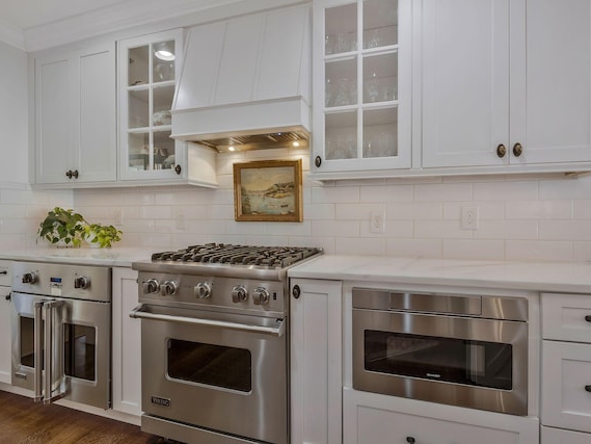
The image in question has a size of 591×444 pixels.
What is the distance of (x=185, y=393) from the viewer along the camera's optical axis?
174 centimetres

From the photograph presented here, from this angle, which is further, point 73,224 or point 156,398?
point 73,224

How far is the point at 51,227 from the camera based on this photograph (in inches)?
98.9

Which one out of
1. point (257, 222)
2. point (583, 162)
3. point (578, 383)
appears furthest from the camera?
point (257, 222)

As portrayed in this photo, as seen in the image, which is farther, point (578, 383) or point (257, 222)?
point (257, 222)

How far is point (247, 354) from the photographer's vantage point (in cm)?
165

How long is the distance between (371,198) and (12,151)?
259 centimetres

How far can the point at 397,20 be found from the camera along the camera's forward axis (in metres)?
1.75

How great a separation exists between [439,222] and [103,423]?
229 centimetres

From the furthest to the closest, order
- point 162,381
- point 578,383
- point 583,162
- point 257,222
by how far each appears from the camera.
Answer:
point 257,222
point 162,381
point 583,162
point 578,383

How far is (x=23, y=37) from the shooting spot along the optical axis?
8.42ft

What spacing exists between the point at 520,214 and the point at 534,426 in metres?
1.01

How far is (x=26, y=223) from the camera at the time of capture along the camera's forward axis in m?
2.64

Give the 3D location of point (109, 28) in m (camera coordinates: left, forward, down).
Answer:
(1.25, 2.34, -1.30)

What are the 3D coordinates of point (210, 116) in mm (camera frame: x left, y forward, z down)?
(474, 1935, -584)

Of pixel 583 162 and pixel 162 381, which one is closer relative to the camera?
pixel 583 162

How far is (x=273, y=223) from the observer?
7.61 ft

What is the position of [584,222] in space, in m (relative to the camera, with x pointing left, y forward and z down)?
(-1.46, 1.76, 0.00)

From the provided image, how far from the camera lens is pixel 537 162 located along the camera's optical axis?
1.56 meters

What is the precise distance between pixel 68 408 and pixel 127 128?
1.84m

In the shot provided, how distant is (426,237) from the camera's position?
200cm

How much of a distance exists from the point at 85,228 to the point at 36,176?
549mm

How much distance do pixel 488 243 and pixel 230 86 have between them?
1.66 m
